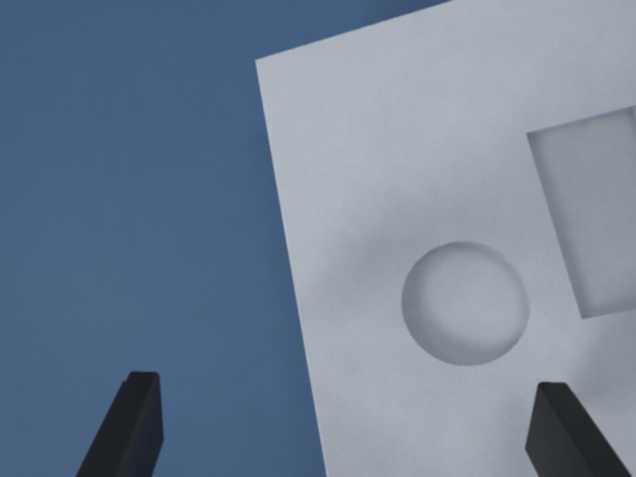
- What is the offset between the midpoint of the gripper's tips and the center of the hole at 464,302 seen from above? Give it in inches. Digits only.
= 1.3
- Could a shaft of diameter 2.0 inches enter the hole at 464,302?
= no
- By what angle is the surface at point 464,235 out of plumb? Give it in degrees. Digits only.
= 90
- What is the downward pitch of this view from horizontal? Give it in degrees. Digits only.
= 72
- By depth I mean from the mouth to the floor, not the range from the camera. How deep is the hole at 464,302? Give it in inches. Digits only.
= 0.2
